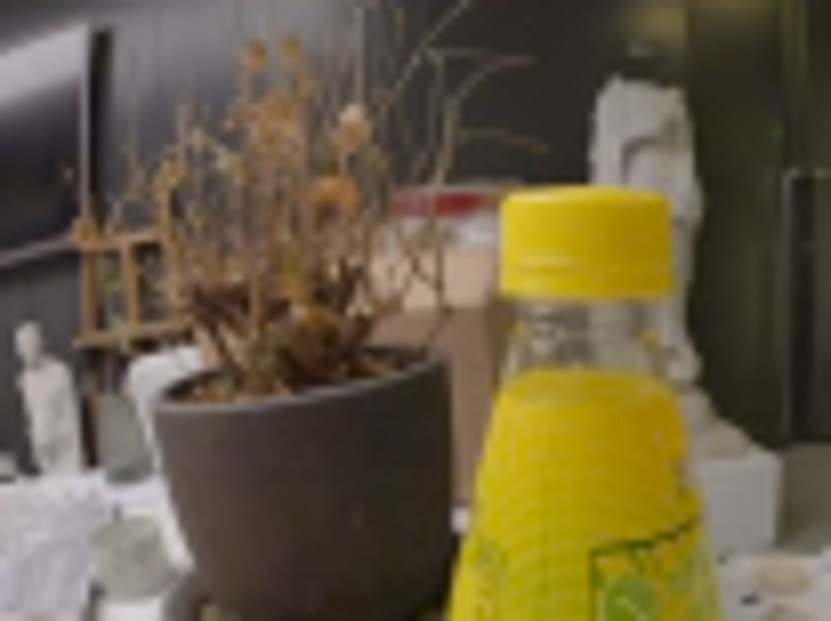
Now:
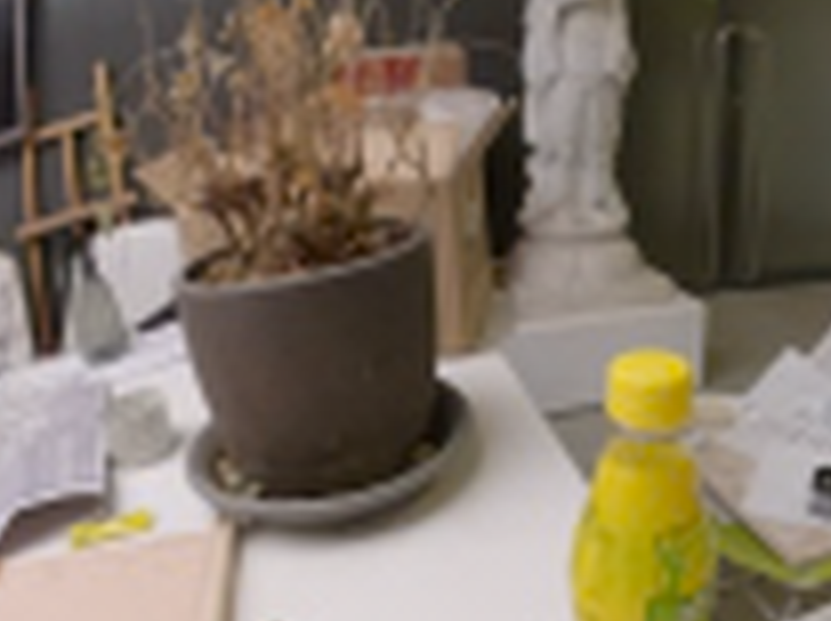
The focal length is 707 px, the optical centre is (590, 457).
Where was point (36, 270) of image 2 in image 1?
[89, 382]
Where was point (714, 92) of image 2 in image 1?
[784, 237]
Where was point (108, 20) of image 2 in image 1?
[166, 133]
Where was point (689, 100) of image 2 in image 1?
[760, 246]
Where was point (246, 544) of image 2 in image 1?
out of view
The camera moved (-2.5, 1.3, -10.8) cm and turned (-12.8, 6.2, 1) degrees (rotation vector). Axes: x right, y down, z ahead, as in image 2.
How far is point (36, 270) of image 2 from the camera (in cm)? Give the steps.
Match in image 1: (89, 382)
Lens distortion: too large to triangulate
Estimated depth ≈ 190.7 cm
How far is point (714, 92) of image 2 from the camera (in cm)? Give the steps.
Match in image 1: (784, 237)
Lens distortion: too large to triangulate
Estimated depth ≈ 293.7 cm
